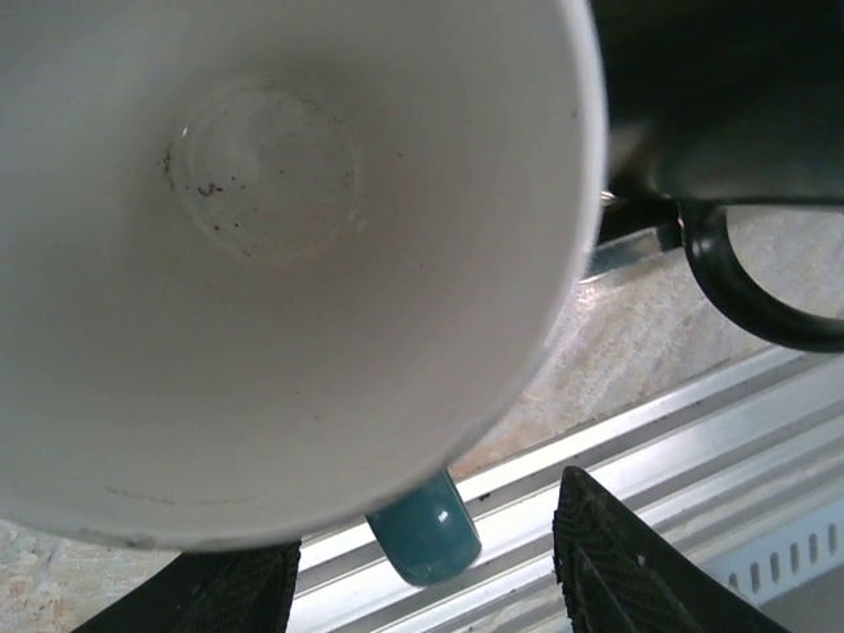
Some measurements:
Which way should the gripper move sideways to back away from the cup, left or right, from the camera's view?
right
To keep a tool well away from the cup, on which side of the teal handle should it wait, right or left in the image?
right
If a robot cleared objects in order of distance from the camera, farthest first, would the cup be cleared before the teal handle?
yes
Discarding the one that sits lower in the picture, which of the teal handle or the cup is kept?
the cup
